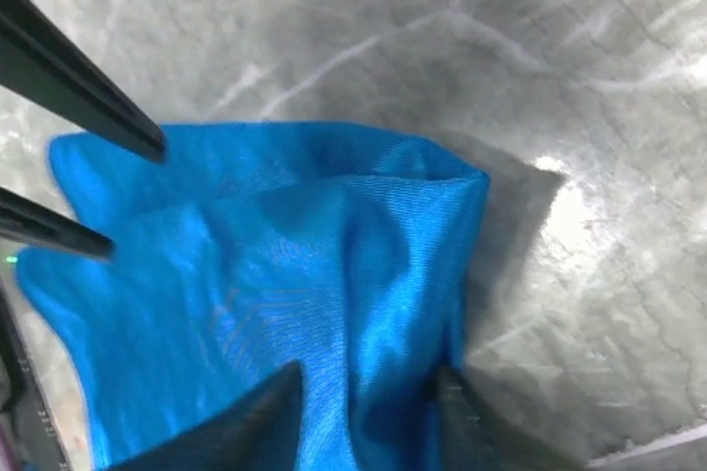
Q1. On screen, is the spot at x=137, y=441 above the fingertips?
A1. no

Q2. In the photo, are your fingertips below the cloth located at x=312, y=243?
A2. yes

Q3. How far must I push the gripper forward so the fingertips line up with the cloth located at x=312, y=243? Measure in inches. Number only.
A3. 1.5

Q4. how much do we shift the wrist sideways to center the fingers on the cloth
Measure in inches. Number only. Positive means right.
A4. -0.7

